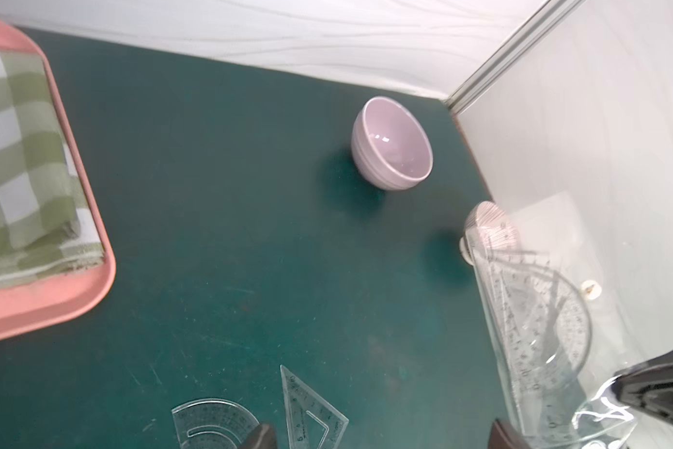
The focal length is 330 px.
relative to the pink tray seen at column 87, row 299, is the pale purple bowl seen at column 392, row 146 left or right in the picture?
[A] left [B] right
B
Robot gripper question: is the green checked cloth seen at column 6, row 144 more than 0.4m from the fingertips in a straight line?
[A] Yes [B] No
B
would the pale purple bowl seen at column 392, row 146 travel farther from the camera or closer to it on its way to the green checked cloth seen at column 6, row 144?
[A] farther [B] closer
B
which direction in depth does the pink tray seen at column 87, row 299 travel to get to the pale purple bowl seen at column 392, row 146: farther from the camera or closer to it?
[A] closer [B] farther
B
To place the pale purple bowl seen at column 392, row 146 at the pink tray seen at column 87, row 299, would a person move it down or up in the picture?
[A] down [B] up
A
